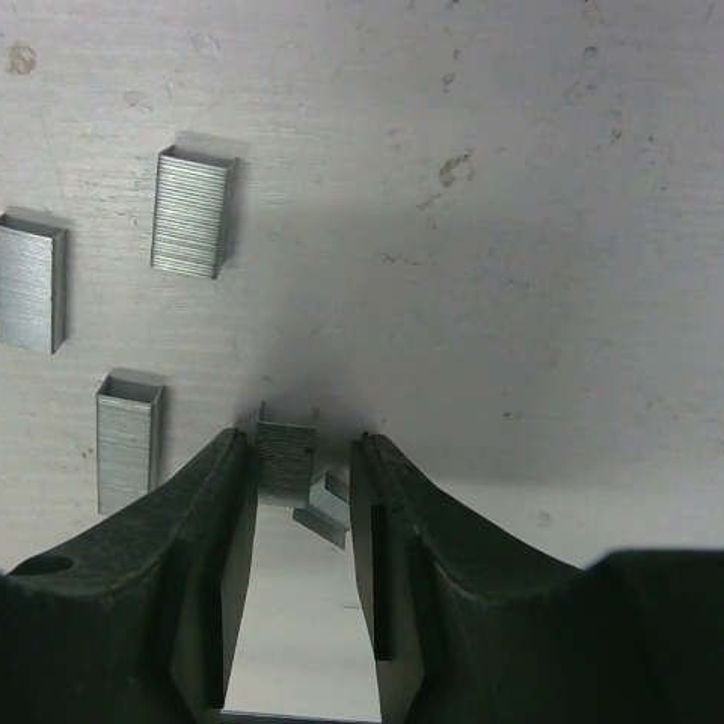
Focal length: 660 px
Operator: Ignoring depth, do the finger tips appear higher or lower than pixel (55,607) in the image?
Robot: higher
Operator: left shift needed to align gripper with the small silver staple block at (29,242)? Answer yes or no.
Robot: yes
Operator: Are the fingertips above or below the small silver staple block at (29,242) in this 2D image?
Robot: below
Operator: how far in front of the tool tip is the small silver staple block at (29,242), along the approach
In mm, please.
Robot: 15mm
